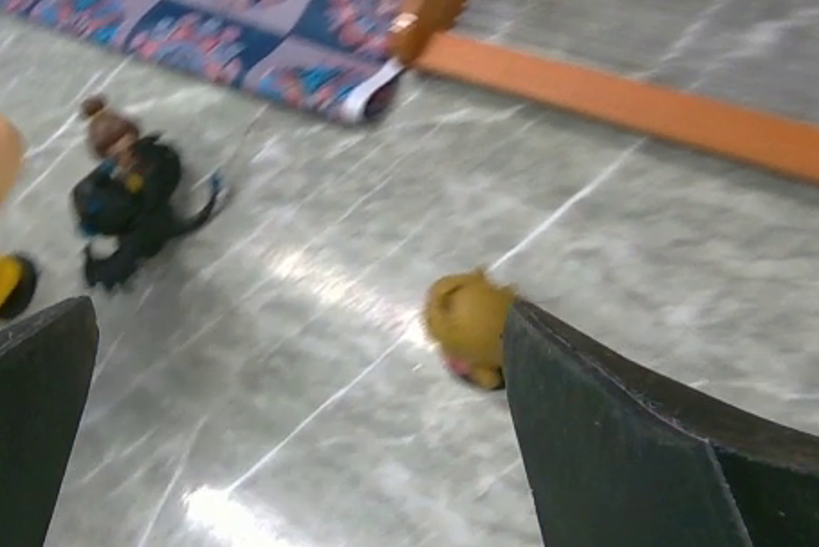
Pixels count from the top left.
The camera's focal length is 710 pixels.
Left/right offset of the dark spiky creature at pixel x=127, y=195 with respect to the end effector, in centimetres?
left by 9.9 cm
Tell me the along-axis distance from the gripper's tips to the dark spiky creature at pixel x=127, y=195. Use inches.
6.9 in
